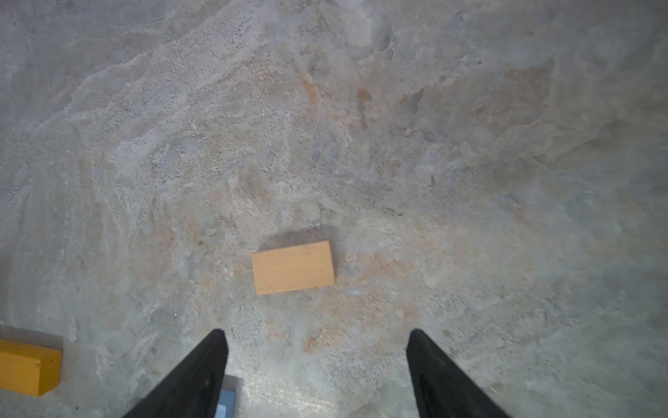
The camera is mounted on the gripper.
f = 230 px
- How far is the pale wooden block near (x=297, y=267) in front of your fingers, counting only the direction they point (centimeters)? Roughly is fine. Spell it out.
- seven centimetres
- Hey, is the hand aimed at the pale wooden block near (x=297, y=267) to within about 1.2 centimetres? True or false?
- false
